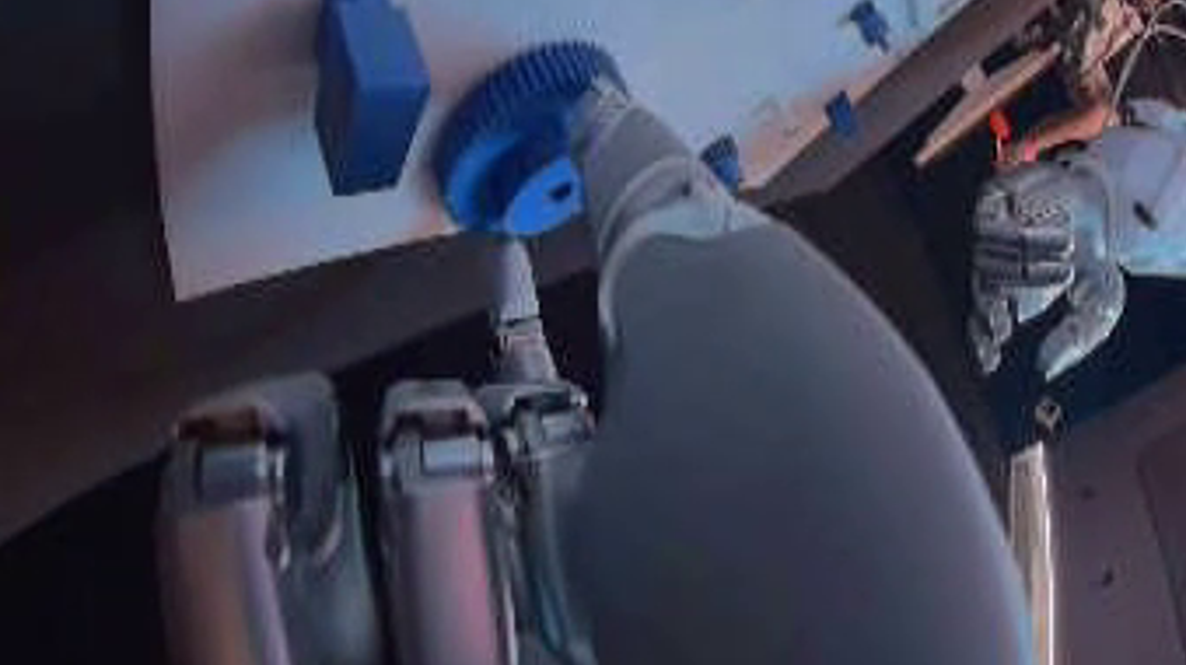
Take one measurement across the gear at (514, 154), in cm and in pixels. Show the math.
True size ≈ 4.6 cm
Edges: (490, 231), (550, 45)
Size in pixels = sqrt((550 - 490)^2 + (231 - 45)^2) = 195 px
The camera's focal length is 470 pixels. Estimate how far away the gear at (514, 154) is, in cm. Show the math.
Depth = focal length * true size / size in pixels = 470 * 4.6 / 195 = 11.1 cm
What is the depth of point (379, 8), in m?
0.062
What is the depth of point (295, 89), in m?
0.072
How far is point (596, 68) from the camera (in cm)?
11.5
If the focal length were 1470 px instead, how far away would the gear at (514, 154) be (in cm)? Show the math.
Depth = focal length * true size / size in pixels = 1470 * 4.6 / 195 = 34.7 cm
